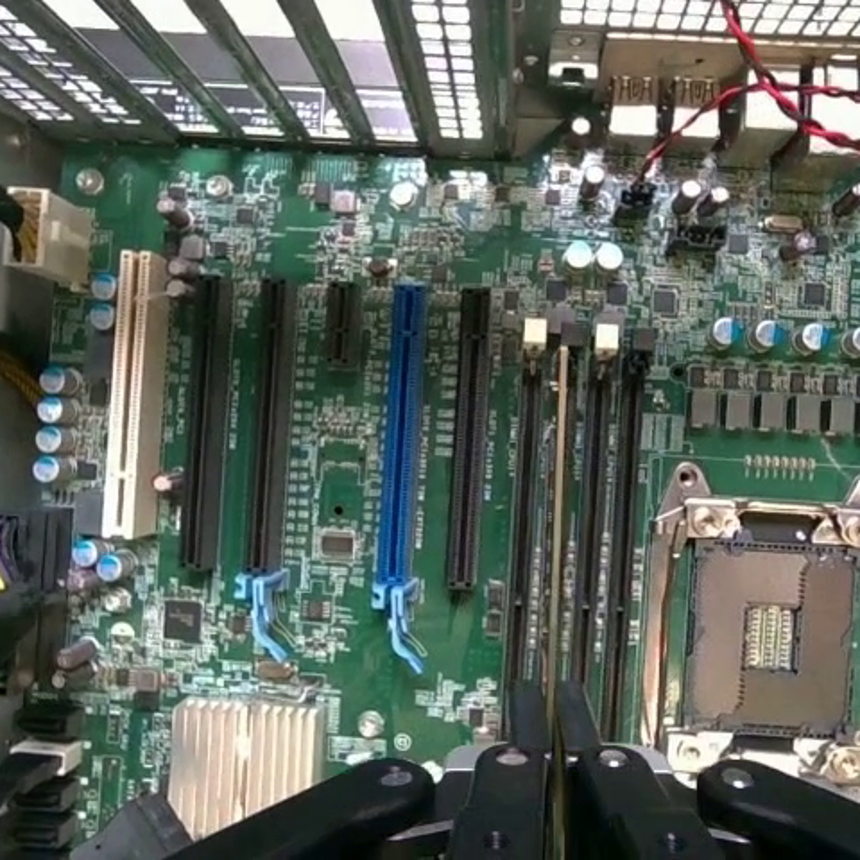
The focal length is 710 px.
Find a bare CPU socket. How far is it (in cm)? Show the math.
Pixel: (765, 635)
Endpoints: (765, 733), (776, 545)
Span in the image = √((776 - 765)² + (733 - 545)²) = 188 px
True span ≈ 5.8 cm
Depth = focal length · true span / span in the image = 710 · 5.8 / 188 = 21.9 cm
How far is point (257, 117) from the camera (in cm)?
20.8
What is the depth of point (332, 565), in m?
0.221
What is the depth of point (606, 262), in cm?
21.2
